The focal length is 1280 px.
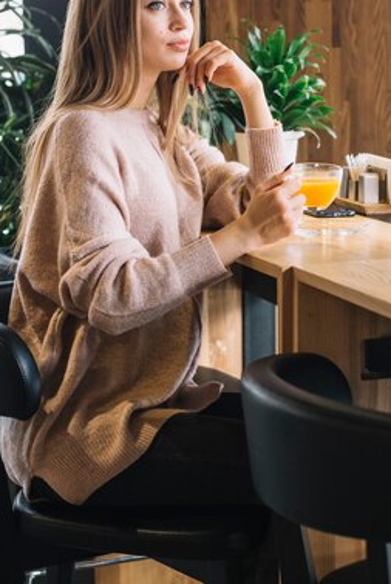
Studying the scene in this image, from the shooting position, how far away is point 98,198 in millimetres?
2118

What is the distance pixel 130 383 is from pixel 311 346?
12.4 inches

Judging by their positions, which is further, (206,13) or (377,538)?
(206,13)

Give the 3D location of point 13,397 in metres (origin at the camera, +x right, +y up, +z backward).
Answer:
(-0.28, -0.16, -2.00)

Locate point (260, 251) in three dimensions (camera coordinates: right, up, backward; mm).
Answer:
(116, 73, -2288)

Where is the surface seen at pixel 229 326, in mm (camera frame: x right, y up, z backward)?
(79, -81, -2980)

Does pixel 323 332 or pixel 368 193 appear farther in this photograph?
pixel 368 193

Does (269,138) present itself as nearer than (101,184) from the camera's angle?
No

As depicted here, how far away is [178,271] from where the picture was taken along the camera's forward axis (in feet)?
6.90

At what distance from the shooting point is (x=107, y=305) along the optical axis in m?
2.07

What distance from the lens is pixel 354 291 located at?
6.11 ft

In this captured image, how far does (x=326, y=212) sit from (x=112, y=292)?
0.80m

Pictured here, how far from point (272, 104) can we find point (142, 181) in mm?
1053

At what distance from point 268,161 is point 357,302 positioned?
0.82m

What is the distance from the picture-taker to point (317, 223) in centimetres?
260

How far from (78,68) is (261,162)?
1.55 feet

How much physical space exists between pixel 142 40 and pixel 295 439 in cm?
116

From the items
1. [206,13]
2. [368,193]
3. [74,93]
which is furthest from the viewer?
[206,13]

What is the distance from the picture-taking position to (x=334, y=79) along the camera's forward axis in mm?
4275

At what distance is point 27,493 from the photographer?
6.98ft

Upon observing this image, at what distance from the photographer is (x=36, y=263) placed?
87.1 inches

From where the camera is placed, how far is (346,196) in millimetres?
2963

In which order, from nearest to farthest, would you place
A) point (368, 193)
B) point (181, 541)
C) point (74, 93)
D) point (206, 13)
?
point (181, 541) < point (74, 93) < point (368, 193) < point (206, 13)
